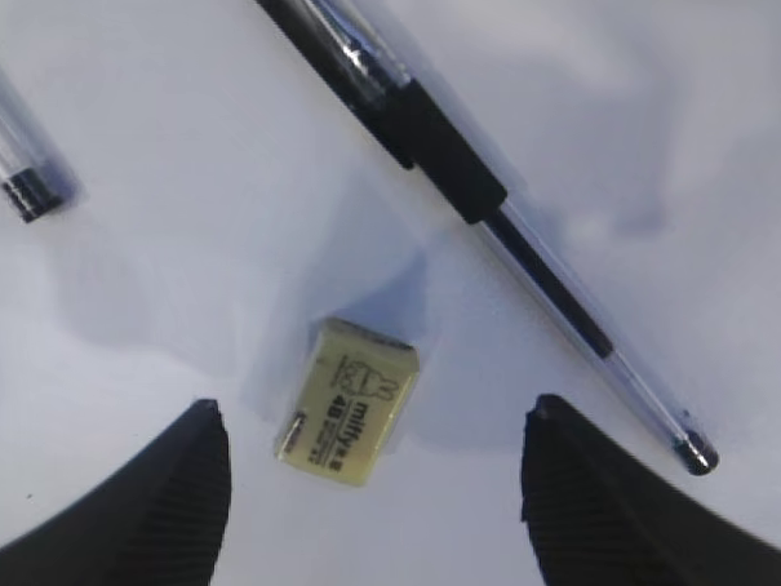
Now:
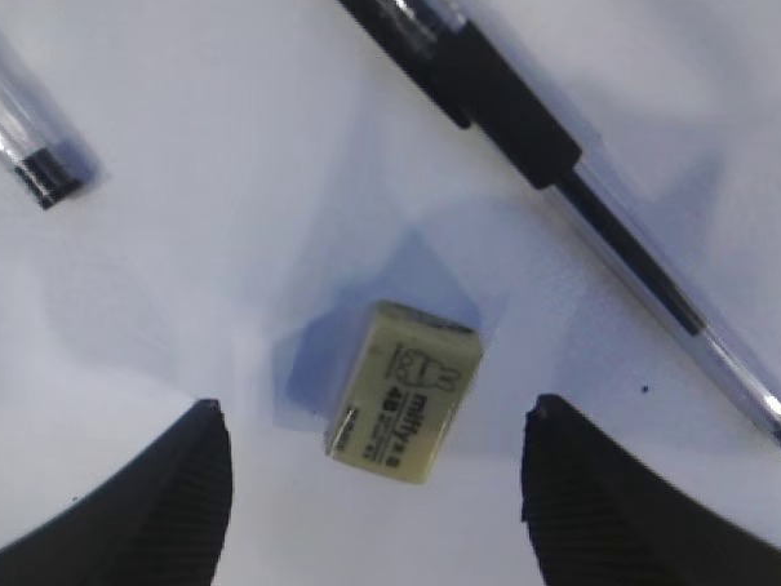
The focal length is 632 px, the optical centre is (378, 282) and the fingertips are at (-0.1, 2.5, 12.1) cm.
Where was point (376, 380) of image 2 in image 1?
[322, 388]
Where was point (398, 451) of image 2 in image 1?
[340, 455]
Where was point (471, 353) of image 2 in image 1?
[410, 366]
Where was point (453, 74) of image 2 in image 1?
[399, 123]
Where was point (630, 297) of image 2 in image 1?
[549, 323]
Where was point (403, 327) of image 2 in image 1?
[349, 341]
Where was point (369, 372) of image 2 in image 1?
[316, 381]
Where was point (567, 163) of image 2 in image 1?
[494, 203]
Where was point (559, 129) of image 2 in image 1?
[489, 174]
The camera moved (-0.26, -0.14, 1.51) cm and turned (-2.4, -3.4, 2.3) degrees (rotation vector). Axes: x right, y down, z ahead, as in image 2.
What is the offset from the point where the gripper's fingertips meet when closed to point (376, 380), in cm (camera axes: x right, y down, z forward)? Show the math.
Match in image 1: (322, 388)
Lens distortion: small
With the camera's turn undone = (322, 388) rotated by (2.4, 3.4, -2.3) degrees = (364, 362)
Disparity in y = 362 - 380 = -18 px
Pixels from centre = 362 - 282 = 80 px
Depth = (focal length * move down - pixels from centre * move ahead) / disparity = (632 * (-0.14) - 80 * 1.51) / (-18) = (-88.48 - 120.8) / (-18) = -209.28 / (-18) = 11.6 cm
Right of the camera = (x - centre x) * depth / focal length = (376 - 378) * 11.6 / 632 = 0.0 cm
Down from the camera = (y - centre y) * depth / focal length = (380 - 282) * 11.6 / 632 = 1.8 cm
Offset = (right, down, depth) - fingertips = (0.0, 1.8, 11.6) - (-0.1, 2.5, 12.1) = (0.1, -0.7, -0.5) cm
Between the fingers? yes
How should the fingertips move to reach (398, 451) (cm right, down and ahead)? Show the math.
Match in image 1: (340, 455)
Lens distortion: small
With the camera's turn undone = (340, 455) rotated by (2.4, 3.4, -2.3) degrees = (384, 427)
Disparity in y = 427 - 451 = -24 px
Pixels from centre = 427 - 282 = 145 px
Depth = (focal length * move down - pixels from centre * move ahead) / disparity = (632 * (-0.14) - 145 * 1.51) / (-24) = (-88.48 - 218.95) / (-24) = -307.43 / (-24) = 12.8 cm
Right of the camera = (x - centre x) * depth / focal length = (398 - 378) * 12.8 / 632 = 0.4 cm
Down from the camera = (y - centre y) * depth / focal length = (451 - 282) * 12.8 / 632 = 3.4 cm
Offset = (right, down, depth) - fingertips = (0.4, 3.4, 12.8) - (-0.1, 2.5, 12.1) = (0.5, 0.9, 0.7) cm
Between the fingers? maybe
